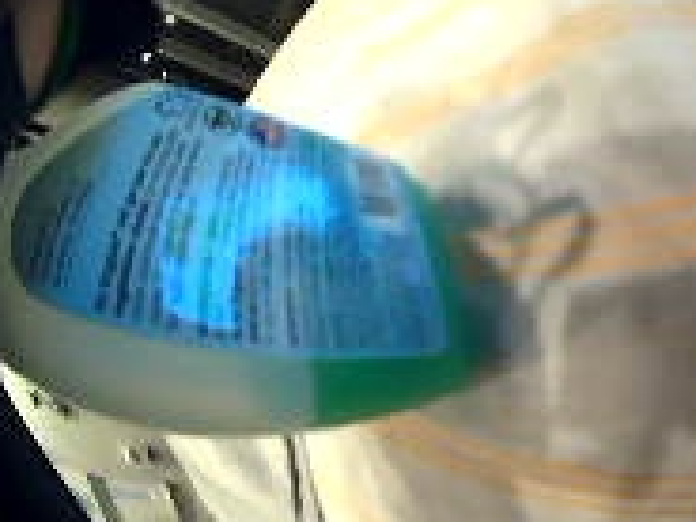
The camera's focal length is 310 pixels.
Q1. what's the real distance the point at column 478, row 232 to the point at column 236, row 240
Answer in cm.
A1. 7.3

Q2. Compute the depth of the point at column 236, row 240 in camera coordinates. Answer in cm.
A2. 5.9

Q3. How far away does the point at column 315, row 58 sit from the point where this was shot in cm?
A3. 26.3

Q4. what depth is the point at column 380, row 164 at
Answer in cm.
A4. 10.3

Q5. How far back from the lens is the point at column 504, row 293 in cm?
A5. 8.4

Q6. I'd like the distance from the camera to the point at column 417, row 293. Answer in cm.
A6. 7.7

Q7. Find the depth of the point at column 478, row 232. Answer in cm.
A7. 9.4

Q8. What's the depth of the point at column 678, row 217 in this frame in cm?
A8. 4.3

